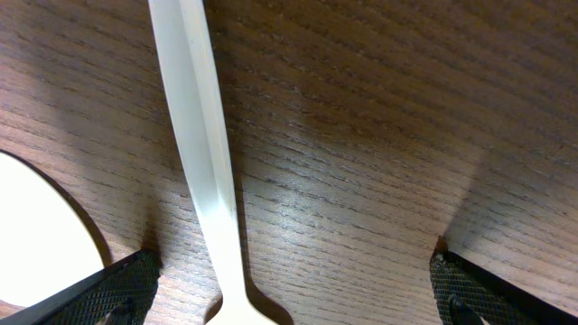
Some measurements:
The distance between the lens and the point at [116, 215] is 86 mm.
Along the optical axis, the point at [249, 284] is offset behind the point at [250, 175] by 24 mm.
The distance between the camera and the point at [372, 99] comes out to 67 mm.
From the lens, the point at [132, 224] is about 88 mm away.
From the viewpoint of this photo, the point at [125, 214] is 86 mm away.
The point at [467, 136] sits 72 mm from the camera.
